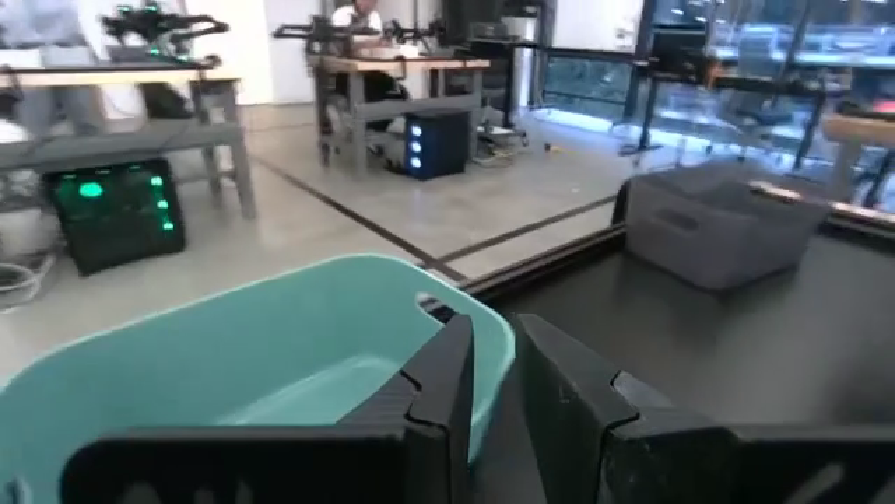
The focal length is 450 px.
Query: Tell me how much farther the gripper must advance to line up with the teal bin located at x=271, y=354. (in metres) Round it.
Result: About 0.15 m, forward only.
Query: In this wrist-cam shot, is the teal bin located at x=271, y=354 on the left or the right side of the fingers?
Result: Easy: left.
